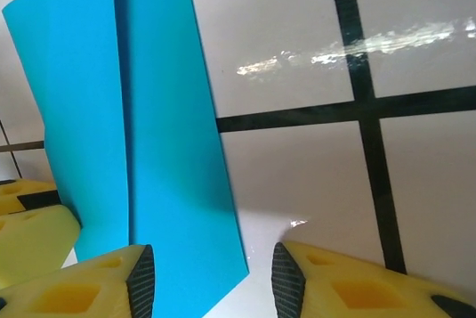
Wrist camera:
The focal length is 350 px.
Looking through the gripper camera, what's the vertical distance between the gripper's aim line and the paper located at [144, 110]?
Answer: Up 30 millimetres.
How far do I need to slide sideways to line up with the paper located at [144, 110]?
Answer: Left 21 millimetres.
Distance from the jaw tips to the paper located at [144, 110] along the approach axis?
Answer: About 31 millimetres.
